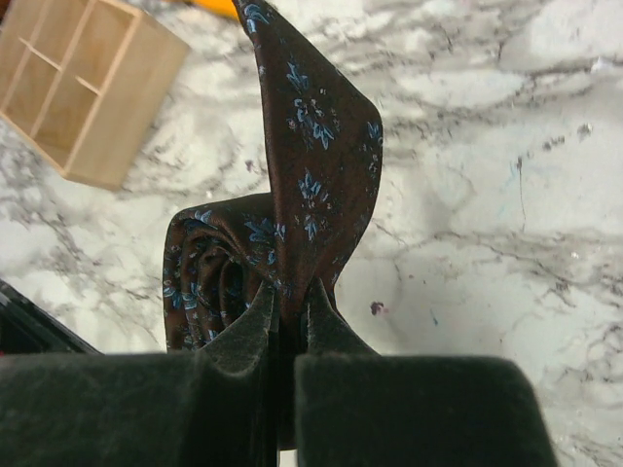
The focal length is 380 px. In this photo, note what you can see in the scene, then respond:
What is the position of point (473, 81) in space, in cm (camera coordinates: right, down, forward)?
(10.0, -9.7, 23.7)

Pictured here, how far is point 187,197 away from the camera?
336mm

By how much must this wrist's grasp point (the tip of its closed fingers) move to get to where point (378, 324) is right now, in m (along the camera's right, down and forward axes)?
(0.047, 0.037, 0.096)

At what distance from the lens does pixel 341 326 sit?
3.69 inches

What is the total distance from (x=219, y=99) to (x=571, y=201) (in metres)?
0.28

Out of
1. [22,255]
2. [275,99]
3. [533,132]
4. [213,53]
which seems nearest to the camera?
[275,99]

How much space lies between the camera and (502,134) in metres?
0.23

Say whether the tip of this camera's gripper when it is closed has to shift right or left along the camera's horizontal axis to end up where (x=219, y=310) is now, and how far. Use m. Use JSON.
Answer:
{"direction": "left", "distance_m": 0.032}

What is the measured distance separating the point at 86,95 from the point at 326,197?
358 millimetres

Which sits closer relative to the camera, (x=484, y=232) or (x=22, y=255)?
(x=484, y=232)

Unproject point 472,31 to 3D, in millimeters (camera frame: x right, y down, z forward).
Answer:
(101, -131, 241)

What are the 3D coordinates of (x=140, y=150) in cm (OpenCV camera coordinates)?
(-17.1, -8.4, 37.2)

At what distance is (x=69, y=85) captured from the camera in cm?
36.5

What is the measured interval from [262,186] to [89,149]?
16.7cm

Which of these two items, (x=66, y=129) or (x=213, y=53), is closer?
(x=213, y=53)

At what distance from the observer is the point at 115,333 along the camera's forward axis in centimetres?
35.6

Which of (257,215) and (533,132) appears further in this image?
(533,132)

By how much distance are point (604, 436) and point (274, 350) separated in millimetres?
200

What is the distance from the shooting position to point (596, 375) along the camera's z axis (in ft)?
0.63

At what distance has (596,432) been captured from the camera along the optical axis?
0.19m

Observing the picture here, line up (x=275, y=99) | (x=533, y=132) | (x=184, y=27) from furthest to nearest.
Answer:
(x=184, y=27), (x=533, y=132), (x=275, y=99)

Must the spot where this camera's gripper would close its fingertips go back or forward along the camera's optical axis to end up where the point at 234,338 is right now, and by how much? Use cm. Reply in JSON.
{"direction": "back", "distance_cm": 6.2}

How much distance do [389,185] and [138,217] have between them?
243 mm

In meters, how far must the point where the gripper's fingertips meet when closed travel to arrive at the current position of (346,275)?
0.11

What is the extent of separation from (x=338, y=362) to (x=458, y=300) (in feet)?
0.69

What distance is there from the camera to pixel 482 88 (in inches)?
9.23

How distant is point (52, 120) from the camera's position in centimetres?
36.9
